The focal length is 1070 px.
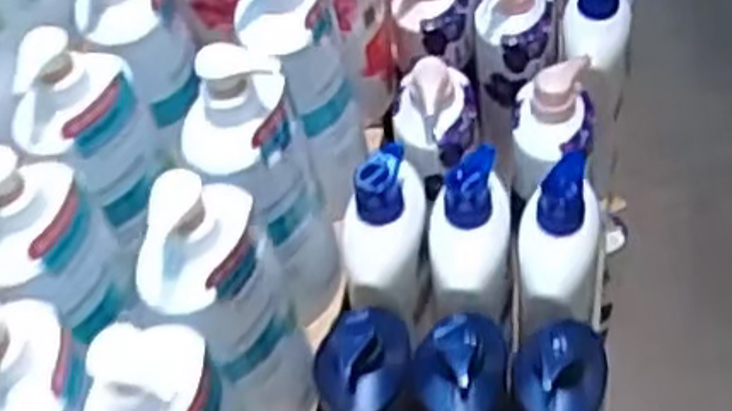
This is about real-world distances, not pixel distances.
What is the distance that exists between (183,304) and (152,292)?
0.020 meters

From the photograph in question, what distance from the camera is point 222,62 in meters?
0.688

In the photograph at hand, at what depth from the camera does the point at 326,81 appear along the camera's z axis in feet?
2.675

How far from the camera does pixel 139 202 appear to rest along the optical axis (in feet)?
2.671

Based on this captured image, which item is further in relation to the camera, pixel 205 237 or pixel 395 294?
pixel 395 294

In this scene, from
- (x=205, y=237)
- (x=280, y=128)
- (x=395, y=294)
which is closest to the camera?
(x=205, y=237)

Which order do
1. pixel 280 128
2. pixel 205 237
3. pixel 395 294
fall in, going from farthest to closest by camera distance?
pixel 395 294, pixel 280 128, pixel 205 237

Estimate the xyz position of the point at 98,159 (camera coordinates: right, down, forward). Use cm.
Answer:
(-17.8, -3.2, 74.8)

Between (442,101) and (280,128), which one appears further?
(442,101)

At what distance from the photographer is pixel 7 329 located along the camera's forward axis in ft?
2.018

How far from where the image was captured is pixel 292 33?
75.5cm

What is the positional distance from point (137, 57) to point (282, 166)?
141 mm

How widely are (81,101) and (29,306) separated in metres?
0.157

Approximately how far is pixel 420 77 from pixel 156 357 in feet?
1.201

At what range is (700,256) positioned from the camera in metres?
2.241

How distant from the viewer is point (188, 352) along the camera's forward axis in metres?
0.622

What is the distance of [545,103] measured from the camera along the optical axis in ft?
2.779

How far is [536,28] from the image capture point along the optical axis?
92.4 cm

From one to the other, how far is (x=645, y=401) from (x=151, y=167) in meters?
1.066

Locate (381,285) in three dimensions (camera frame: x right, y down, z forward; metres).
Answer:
(0.013, 0.059, 0.807)

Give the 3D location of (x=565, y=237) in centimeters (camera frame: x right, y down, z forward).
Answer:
(14.7, 2.4, 77.7)

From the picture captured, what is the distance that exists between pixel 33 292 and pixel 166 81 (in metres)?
0.215
